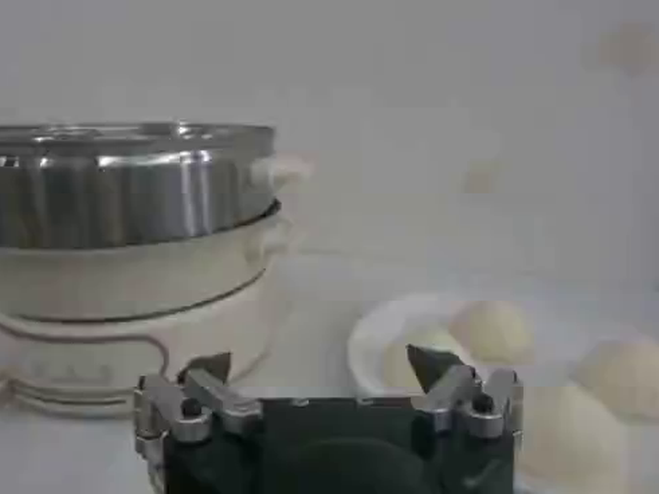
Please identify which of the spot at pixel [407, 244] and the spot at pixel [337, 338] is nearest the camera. The spot at pixel [337, 338]
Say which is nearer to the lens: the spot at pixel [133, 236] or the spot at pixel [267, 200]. The spot at pixel [133, 236]
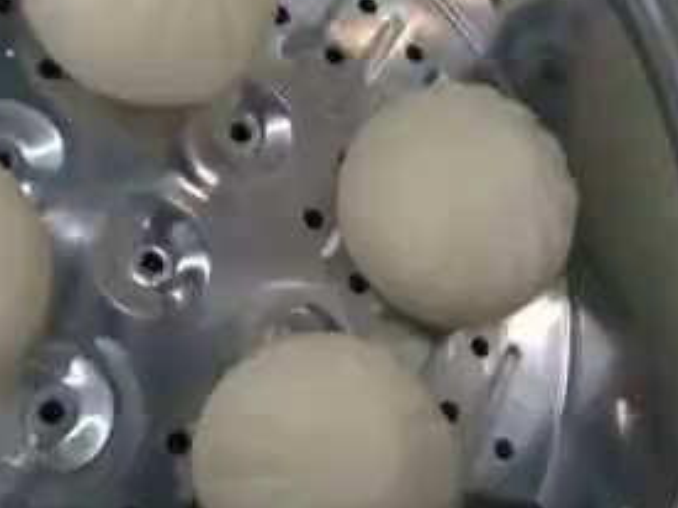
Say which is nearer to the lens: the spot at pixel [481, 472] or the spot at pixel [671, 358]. The spot at pixel [671, 358]
